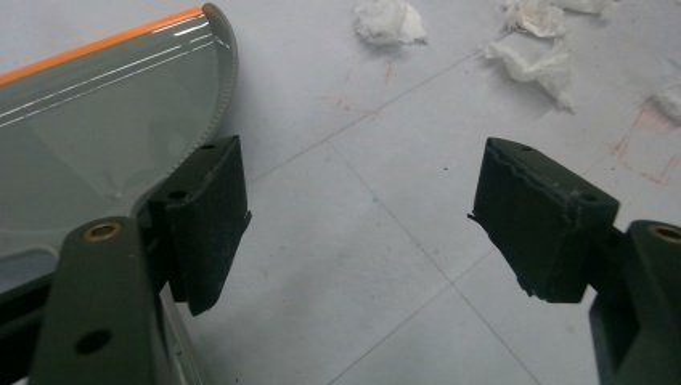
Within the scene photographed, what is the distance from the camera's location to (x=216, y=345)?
13.5 cm

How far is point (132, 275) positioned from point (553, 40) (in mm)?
250

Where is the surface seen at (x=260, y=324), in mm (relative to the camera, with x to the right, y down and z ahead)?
(-32, 53, 139)

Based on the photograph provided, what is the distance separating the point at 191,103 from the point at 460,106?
5.86 inches

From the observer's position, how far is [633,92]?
196 mm

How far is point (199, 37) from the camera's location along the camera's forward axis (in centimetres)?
21.6

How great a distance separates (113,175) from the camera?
171 mm

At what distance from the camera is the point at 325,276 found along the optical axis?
0.486 ft

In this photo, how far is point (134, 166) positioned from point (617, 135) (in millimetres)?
250

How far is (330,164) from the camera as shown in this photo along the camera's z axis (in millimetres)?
175

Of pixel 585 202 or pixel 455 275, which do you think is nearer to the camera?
pixel 585 202

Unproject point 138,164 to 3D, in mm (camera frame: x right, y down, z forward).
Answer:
(-101, -14, 174)

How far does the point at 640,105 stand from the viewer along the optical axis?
0.629 feet

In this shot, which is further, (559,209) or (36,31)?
(36,31)

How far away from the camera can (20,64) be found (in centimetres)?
20.7

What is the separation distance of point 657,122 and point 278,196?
204mm

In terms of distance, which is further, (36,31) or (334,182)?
(36,31)
